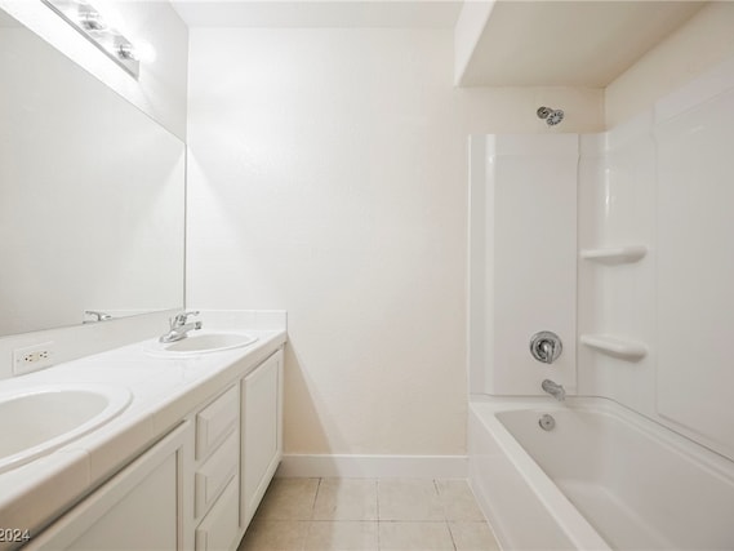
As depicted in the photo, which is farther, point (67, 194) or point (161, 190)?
point (161, 190)

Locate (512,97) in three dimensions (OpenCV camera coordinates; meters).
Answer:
(0.80, -0.98, 1.74)

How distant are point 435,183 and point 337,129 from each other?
0.61m

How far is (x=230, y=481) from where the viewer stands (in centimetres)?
111

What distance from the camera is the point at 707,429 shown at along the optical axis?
114 centimetres

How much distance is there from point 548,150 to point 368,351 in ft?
4.69

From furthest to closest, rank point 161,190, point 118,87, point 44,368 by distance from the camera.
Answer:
point 161,190, point 118,87, point 44,368

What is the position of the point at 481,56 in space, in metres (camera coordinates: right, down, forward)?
(0.55, -1.04, 1.50)

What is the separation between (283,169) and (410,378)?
4.41 feet

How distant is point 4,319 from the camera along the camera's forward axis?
92cm

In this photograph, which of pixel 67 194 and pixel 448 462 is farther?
pixel 448 462

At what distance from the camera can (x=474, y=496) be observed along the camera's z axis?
5.25 ft

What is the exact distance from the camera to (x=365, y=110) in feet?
5.75

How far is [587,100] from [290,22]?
5.51 feet

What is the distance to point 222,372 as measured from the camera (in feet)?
3.35

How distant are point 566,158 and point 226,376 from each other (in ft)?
6.15

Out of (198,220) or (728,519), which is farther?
(198,220)

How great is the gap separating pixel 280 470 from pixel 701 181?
2298 mm

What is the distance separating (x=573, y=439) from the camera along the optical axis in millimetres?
1577

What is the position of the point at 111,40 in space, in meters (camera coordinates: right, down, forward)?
(-1.01, -0.93, 1.27)

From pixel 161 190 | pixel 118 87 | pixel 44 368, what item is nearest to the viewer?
pixel 44 368

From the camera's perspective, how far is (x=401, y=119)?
1748mm

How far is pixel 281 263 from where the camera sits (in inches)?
69.3
